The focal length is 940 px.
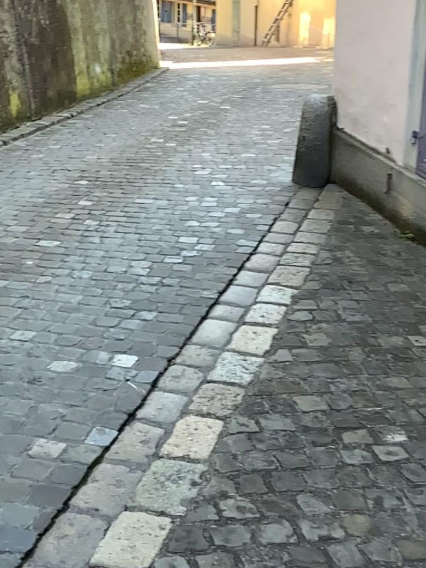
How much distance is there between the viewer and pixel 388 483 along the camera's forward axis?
2592 millimetres

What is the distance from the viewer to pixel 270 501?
2.46m

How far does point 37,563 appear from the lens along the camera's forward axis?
7.41 ft

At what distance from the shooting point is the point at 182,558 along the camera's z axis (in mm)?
2223

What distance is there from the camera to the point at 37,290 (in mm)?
3950

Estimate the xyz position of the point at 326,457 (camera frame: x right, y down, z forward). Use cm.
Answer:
(32, 48, 268)

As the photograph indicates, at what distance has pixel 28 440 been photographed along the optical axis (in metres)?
2.78

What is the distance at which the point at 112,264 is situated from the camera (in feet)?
14.1

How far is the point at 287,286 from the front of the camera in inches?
156

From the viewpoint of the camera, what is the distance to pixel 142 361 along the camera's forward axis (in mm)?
3294
